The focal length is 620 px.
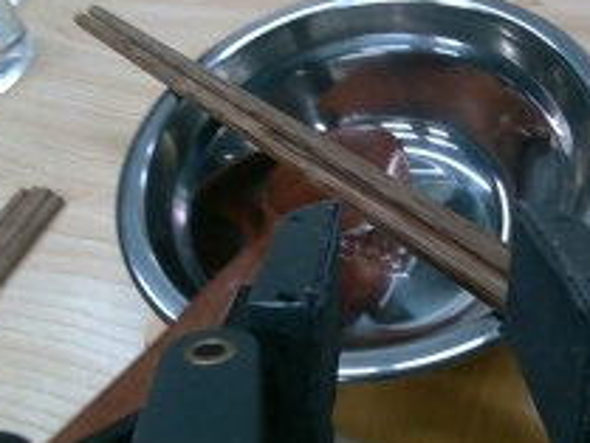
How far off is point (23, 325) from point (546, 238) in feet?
0.618

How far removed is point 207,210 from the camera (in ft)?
0.623

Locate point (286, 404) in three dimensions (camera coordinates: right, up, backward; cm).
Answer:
(-0.1, -2.3, -7.7)

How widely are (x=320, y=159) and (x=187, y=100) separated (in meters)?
0.054

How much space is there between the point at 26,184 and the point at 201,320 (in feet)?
0.583

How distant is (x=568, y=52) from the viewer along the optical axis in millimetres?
163

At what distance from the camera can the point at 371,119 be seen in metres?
0.211

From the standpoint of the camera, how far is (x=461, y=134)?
0.197 meters

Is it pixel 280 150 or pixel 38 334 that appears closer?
pixel 280 150

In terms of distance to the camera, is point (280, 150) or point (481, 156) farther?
point (481, 156)

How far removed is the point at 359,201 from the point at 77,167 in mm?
159

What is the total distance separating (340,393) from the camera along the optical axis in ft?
0.567

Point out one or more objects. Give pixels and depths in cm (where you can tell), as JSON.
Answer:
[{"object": "bowl", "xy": [566, 86], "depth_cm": 16.3}, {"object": "chopsticks", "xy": [311, 153], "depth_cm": 15.7}, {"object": "brown spoon", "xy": [342, 213]}]

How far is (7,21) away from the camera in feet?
0.995

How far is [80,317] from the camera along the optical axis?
0.216 metres

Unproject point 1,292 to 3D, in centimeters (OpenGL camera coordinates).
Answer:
(-10.3, -2.5, -23.2)

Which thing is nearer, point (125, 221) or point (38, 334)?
point (125, 221)

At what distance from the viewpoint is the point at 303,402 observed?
0.077 metres
